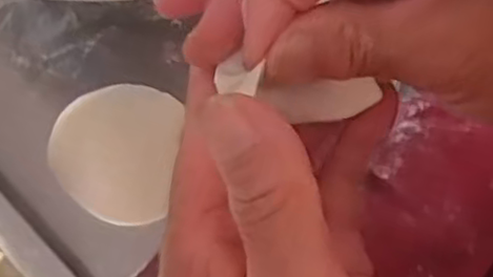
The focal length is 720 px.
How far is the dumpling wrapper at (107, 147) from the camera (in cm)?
38.2
